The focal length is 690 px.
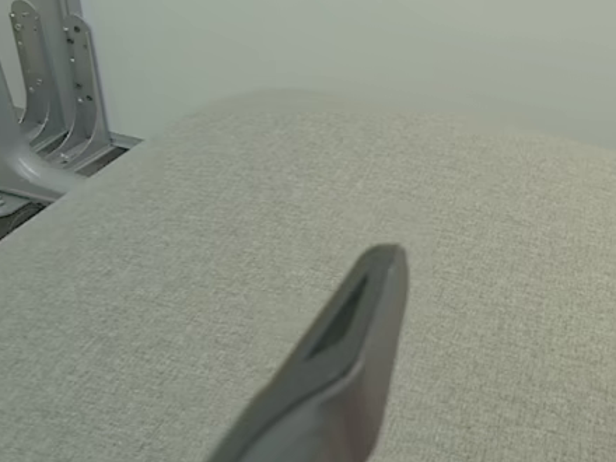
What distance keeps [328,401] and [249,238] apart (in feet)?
1.012

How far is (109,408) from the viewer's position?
302mm

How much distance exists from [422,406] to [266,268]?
0.117 metres

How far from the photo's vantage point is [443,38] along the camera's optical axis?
30.62 inches

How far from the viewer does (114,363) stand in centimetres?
32.2

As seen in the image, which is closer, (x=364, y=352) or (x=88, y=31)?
(x=364, y=352)

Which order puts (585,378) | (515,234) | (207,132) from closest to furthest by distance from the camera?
(585,378), (515,234), (207,132)

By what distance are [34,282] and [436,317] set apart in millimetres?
192

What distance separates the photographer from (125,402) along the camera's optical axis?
30.3cm

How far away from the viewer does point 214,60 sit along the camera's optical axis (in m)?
0.911

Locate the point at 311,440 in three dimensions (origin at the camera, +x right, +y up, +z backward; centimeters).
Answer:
(0.1, -2.2, -7.6)

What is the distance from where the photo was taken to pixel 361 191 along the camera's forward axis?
1.371 ft

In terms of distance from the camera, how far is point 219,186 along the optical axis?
0.434 meters

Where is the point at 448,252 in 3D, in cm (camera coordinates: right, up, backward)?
(7.4, -1.1, -36.4)

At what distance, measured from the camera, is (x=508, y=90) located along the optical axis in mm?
778

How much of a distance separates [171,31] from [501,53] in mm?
404

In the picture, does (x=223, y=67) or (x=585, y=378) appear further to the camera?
(x=223, y=67)

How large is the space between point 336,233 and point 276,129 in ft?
0.451

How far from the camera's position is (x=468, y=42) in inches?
30.29

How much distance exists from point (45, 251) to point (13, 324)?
0.055 metres

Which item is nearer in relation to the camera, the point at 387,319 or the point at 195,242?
the point at 387,319

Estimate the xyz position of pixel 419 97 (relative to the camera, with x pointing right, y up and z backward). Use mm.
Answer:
(132, 163, -825)

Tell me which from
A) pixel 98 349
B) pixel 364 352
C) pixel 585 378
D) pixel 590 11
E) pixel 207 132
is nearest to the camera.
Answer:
pixel 364 352
